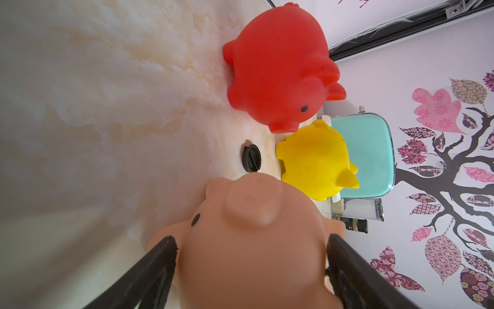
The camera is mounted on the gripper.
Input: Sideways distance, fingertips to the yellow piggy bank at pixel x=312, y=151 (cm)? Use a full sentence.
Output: Compared with the fingertips, the yellow piggy bank at pixel x=312, y=151 sits off to the side by 9.5 cm to the right.
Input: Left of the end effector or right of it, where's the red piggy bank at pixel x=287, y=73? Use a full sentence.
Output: The red piggy bank at pixel x=287, y=73 is positioned to the gripper's right.
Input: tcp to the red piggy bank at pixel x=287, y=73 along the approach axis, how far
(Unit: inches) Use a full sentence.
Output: Only counting the approach direction, the red piggy bank at pixel x=287, y=73 is forward of the fingertip plane by 4.0 in.
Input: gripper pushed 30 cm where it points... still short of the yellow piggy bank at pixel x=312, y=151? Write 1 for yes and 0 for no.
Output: 0
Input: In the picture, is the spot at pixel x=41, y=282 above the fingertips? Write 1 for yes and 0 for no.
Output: 0.
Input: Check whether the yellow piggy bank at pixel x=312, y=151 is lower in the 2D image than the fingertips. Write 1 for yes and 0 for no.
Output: 0.
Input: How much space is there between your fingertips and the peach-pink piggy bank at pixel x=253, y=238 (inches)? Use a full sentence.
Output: Measured from the fingertips, the peach-pink piggy bank at pixel x=253, y=238 is 0.7 in away.
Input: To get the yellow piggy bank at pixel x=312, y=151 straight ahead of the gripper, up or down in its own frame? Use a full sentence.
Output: In gripper coordinates, the vertical direction toward the yellow piggy bank at pixel x=312, y=151 is down.
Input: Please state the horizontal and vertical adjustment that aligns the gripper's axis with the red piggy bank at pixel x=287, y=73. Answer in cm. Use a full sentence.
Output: The in-plane displacement from the gripper axis to the red piggy bank at pixel x=287, y=73 amounts to 3.4 cm to the right and 7.4 cm up.
